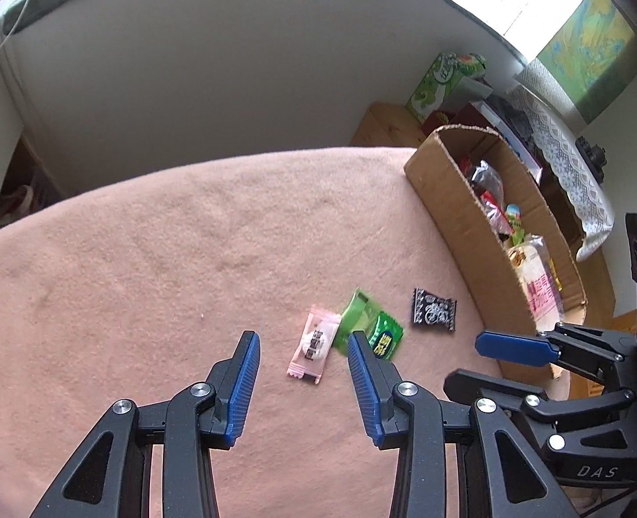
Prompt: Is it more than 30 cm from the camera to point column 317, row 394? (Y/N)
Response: N

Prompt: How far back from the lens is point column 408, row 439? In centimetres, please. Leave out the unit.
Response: 5.6

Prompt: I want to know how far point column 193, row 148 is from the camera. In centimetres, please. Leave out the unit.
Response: 66.5

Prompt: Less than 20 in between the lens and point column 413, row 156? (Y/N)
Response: Y

